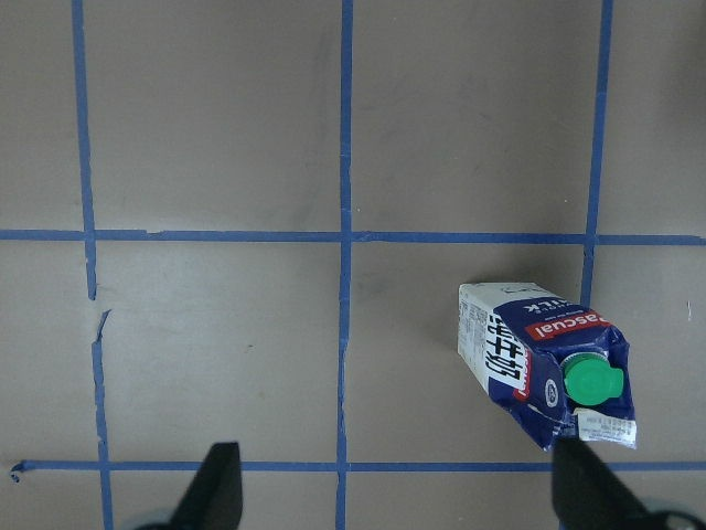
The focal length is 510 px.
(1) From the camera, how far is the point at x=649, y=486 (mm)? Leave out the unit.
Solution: 535
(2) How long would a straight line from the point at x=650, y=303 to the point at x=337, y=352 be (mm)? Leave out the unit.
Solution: 312
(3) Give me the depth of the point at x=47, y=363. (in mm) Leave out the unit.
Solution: 504
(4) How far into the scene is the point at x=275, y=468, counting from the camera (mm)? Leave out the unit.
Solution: 525
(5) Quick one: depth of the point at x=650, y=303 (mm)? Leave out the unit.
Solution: 504
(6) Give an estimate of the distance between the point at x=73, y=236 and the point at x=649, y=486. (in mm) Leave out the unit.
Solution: 633
